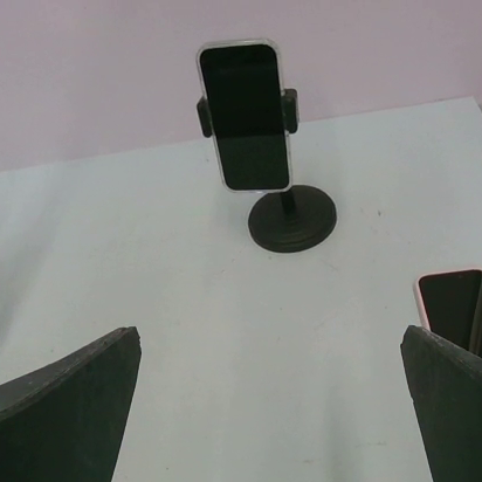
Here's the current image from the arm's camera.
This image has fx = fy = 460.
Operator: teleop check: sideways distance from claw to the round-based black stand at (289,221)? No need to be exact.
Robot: 0.02 m to the right, approximately.
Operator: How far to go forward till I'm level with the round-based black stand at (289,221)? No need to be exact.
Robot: About 0.33 m along the axis.
